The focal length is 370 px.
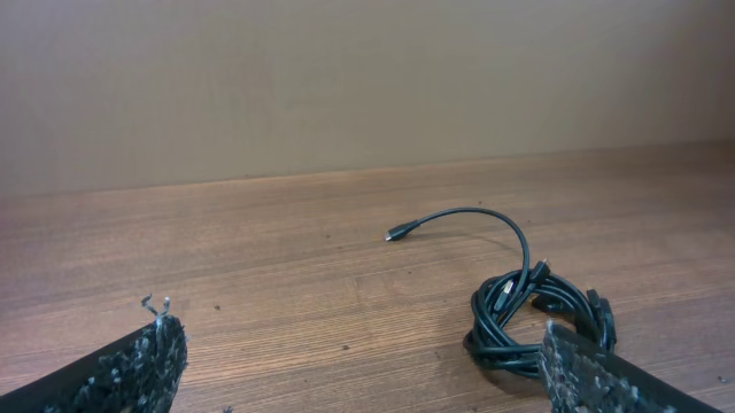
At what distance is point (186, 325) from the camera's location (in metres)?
0.330

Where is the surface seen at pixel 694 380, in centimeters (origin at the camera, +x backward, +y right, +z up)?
(-28.6, 25.3, -13.4)

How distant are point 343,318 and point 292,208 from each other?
0.731ft

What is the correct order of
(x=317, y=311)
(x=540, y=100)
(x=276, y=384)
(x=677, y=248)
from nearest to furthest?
1. (x=276, y=384)
2. (x=317, y=311)
3. (x=677, y=248)
4. (x=540, y=100)

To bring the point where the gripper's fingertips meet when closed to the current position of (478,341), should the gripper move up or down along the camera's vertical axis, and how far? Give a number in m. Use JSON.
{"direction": "down", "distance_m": 0.070}

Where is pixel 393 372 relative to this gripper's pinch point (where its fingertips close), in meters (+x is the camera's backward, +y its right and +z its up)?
(-0.196, 0.021, -0.096)

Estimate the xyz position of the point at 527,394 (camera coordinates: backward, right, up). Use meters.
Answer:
(-0.275, 0.119, -0.139)

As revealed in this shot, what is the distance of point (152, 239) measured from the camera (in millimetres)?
449

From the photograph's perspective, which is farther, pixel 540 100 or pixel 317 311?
pixel 540 100

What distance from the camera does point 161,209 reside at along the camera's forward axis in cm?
51.4

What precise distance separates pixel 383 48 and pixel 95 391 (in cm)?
57.4

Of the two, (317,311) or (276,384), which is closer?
(276,384)

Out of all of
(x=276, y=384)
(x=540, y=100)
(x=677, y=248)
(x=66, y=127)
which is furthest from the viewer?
(x=540, y=100)

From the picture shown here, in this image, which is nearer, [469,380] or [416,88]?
[469,380]

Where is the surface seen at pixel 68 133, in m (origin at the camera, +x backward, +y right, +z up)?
(-0.523, -0.426, 0.105)

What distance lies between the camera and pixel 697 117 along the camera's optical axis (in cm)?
75.8

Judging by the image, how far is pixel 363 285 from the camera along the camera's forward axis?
381 mm

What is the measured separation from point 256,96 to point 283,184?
0.449 feet

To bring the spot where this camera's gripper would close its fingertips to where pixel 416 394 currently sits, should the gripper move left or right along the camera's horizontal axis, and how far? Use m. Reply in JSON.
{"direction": "right", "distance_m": 0.036}

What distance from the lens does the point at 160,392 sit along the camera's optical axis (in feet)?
0.276

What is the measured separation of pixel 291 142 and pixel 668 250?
1.747 ft

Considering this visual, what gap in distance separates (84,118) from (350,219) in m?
0.404

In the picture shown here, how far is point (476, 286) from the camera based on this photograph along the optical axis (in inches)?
14.97

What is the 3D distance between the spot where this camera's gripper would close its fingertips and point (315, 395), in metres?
0.209

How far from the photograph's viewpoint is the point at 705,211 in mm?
520

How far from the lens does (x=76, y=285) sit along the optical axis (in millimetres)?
375

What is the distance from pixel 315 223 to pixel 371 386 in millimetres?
247
